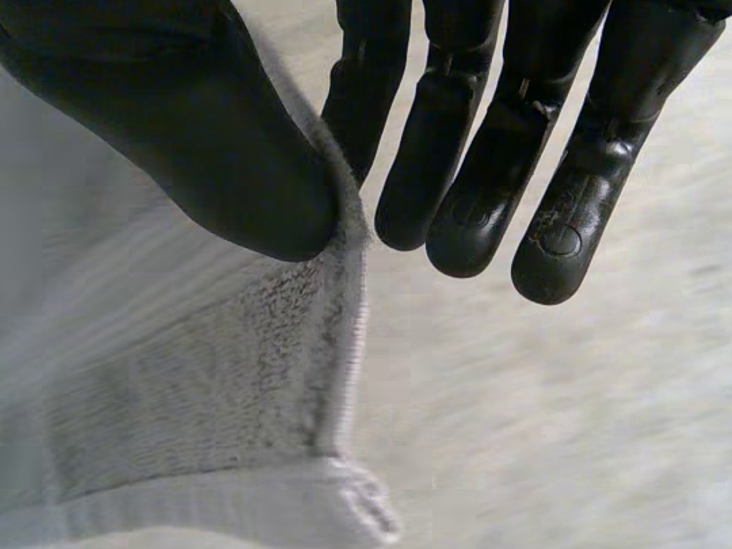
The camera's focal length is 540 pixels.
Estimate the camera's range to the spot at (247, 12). 58.4 cm
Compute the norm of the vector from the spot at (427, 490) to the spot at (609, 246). 33.9 cm
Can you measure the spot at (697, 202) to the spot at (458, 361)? 34.2 cm
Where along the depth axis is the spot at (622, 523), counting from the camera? 57.7 cm
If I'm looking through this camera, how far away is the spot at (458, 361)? 57.5 cm
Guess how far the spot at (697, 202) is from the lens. 61.4 cm
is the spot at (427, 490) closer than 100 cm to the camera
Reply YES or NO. YES
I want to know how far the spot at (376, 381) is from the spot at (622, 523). 32.3 cm
